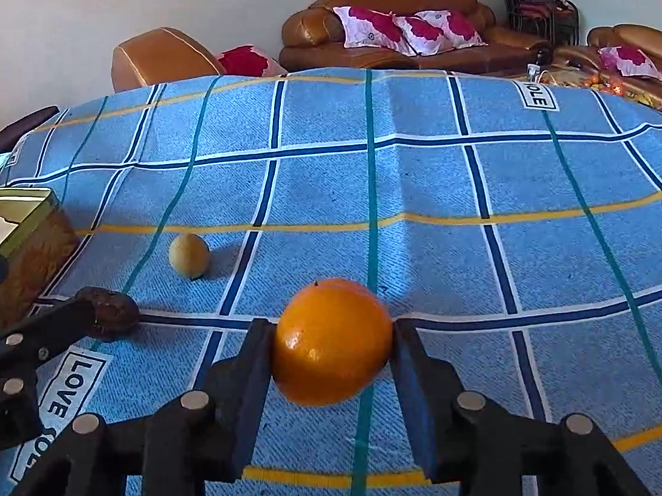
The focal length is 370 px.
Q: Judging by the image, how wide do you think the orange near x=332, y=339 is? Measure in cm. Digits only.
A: 4.0
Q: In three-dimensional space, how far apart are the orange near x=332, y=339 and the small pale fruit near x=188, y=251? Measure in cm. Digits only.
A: 14.3
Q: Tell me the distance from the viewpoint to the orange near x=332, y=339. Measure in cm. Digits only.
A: 10.1
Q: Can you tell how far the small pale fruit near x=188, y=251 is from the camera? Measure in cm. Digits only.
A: 21.4
